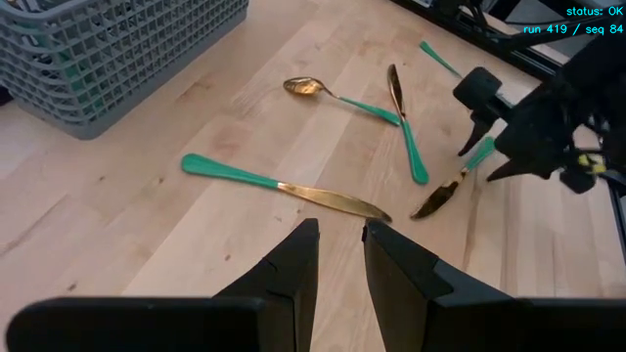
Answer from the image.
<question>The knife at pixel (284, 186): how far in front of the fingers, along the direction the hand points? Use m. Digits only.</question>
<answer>0.213</answer>
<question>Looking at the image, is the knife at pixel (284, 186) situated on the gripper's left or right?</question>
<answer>left</answer>
